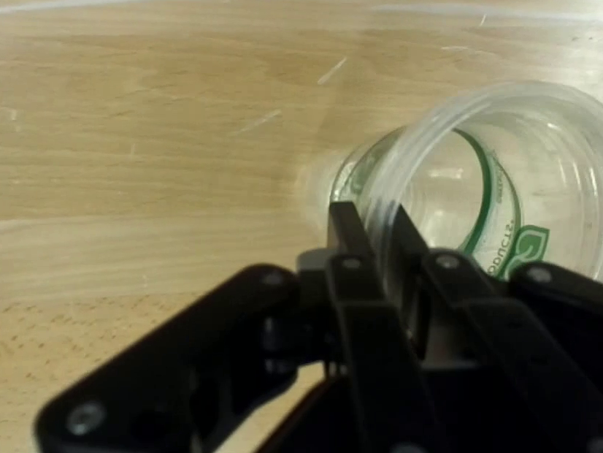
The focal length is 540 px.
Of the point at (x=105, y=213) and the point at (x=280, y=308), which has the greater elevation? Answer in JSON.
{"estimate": "point at (x=280, y=308)"}
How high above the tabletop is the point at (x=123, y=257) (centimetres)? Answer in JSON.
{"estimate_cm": 0.0}
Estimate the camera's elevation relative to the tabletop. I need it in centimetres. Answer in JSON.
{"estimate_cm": 26.9}
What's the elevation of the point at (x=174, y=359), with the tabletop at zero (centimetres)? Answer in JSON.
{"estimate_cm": 18.3}
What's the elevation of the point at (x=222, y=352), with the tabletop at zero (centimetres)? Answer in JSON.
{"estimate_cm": 17.7}
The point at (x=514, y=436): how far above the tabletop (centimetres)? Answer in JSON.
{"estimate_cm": 20.1}
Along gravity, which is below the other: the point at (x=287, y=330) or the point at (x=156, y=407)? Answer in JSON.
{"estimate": "point at (x=287, y=330)"}
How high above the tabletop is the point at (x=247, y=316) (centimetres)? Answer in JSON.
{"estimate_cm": 16.9}
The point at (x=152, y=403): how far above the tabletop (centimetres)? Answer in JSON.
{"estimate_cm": 19.3}
